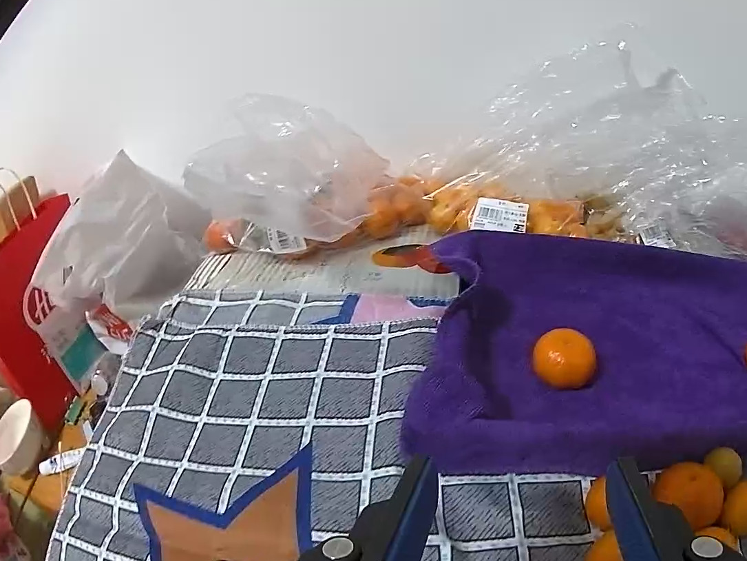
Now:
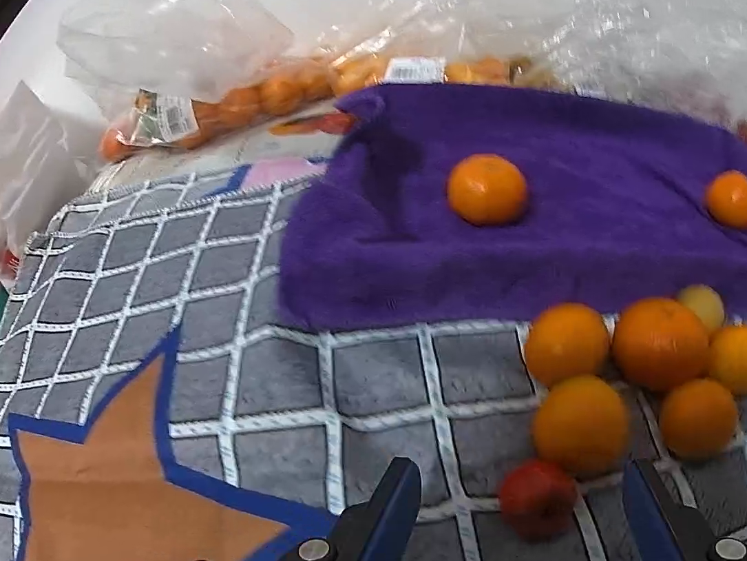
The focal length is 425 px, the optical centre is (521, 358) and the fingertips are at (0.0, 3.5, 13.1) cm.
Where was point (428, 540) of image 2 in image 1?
out of view
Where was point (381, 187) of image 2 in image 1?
[478, 346]
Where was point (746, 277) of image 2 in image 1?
out of view
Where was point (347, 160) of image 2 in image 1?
[453, 328]
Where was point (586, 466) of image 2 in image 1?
out of view
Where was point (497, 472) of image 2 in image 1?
out of view
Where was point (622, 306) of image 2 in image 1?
[661, 464]
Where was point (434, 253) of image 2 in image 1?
[525, 432]
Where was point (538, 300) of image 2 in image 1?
[599, 461]
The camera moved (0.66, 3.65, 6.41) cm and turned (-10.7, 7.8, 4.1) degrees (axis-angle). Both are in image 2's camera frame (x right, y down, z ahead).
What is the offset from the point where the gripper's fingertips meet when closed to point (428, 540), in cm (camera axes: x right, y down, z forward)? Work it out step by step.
Same point in image 1: out of view, so can't triangulate
Estimated depth ≈ 12.3 cm
Right of the camera ≈ -2.9 cm
Down from the camera ≈ 5.7 cm
Offset = (right, down, depth) - fingertips = (-2.9, 5.7, 12.3) - (0.0, 3.5, 13.1) = (-2.9, 2.2, -0.8) cm
Is that point where the fingertips would close? no
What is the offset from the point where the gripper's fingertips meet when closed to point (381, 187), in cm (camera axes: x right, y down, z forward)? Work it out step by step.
Same point in image 1: (478, 346)
Lens distortion: too large to triangulate
Estimated depth ≈ 20.6 cm
Right of the camera ≈ -7.5 cm
Down from the camera ≈ -9.2 cm
Offset = (right, down, depth) - fingertips = (-7.5, -9.2, 20.6) - (0.0, 3.5, 13.1) = (-7.5, -12.7, 7.5) cm
Is that point where the fingertips would close? no
